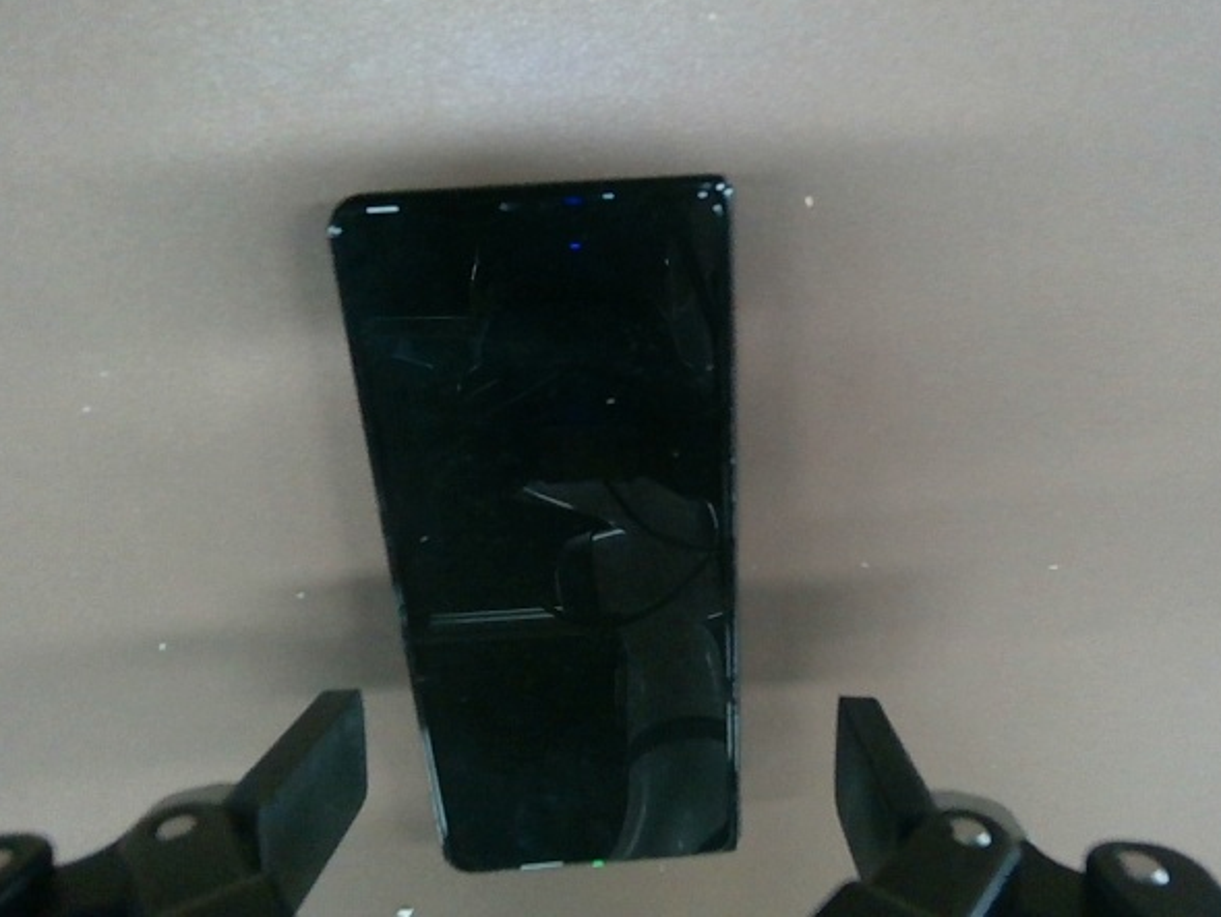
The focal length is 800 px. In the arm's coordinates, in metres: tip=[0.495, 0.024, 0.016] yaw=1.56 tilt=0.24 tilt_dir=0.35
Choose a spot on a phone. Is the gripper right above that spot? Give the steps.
Phone: pixel (553, 524)
Going straight down, the gripper lands at: (606, 680)
Gap right in the picture ~ -0.009 m
Gap up in the picture ~ 0.039 m
Picture right, in the arm's axes = (cos(yaw), sin(yaw)) = (cos(1.56), sin(1.56)) = (0.011, 1.000)
Picture up, in the arm's axes = (-sin(yaw), cos(yaw)) = (-1.000, 0.011)
Move = gap right * picture right + gap up * picture up = -0.009 * (0.011, 1.000) + 0.039 * (-1.000, 0.011) = (-0.039, -0.009) m
Goal = tip + move = (0.495, 0.024) + (-0.039, -0.009) = (0.456, 0.015) m
Distance to move = sqrt((-0.039)**2 + (-0.009)**2) = 0.040 m
Lined up (within 0.02 m)? 0.040 >= 0.02, so no
